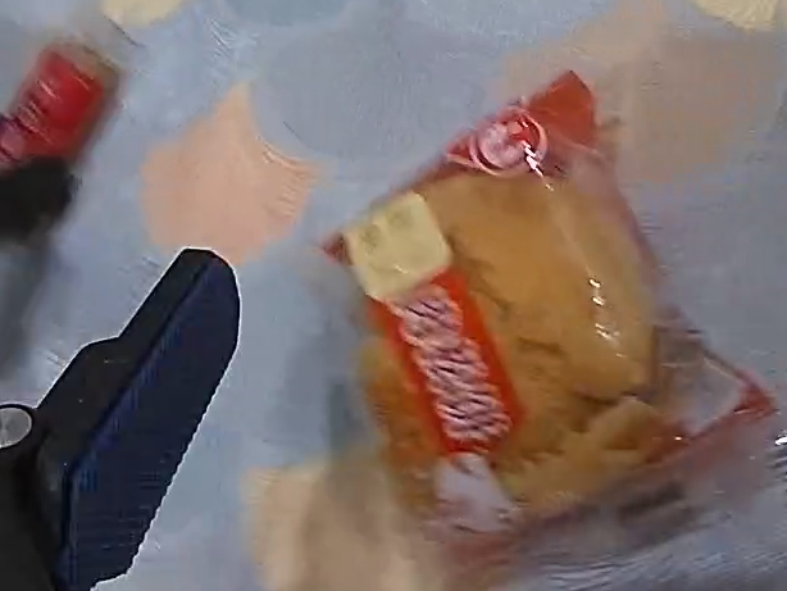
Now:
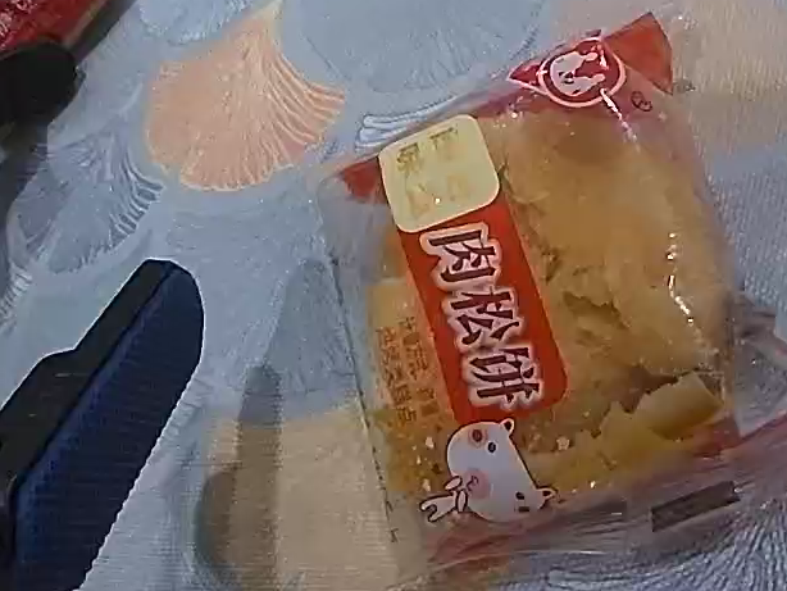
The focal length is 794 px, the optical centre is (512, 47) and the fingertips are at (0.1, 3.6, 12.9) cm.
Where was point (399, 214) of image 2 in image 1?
[367, 284]
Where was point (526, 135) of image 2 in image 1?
[469, 202]
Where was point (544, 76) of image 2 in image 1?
[475, 150]
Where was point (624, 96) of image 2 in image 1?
[546, 160]
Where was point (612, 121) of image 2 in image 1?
[538, 184]
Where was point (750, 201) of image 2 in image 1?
[684, 226]
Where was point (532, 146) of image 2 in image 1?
[475, 212]
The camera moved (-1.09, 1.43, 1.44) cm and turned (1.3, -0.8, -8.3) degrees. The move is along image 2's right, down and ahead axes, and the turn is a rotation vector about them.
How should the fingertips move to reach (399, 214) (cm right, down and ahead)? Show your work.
Match in image 1: (367, 284)
Lens distortion: too large to triangulate
Estimated depth ≈ 10.9 cm
Right of the camera = (x - centre x) · depth / focal length = (399 - 512) · 10.9 / 794 = -1.6 cm
Down from the camera = (y - centre y) · depth / focal length = (214 - 47) · 10.9 / 794 = 2.3 cm
Offset = (right, down, depth) - fingertips = (-1.6, 2.3, 10.9) - (0.1, 3.6, 12.9) = (-1.7, -1.3, -2.0) cm
Would the fingertips close on that exact spot? maybe
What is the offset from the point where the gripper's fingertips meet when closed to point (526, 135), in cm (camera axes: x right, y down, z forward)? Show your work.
Match in image 1: (469, 202)
Lens distortion: small
Corrected for the turn = (469, 202) rotated by (-1.3, 0.8, 8.3) degrees = (457, 214)
Disparity in y = 214 - 135 = 79 px
Pixels from centre = 214 - 47 = 167 px
Depth = (focal length · move down - pixels from centre · move ahead) / disparity = (794 · 1.43 - 167 · 1.44) / 79 = (1135.42 - 240.48) / 79 = 894.94 / 79 = 11.3 cm
Right of the camera = (x - centre x) · depth / focal length = (526 - 512) · 11.3 / 794 = 0.2 cm
Down from the camera = (y - centre y) · depth / focal length = (135 - 47) · 11.3 / 794 = 1.3 cm
Offset = (right, down, depth) - fingertips = (0.2, 1.3, 11.3) - (0.1, 3.6, 12.9) = (0.1, -2.3, -1.6) cm
Would the fingertips close on that exact spot? no
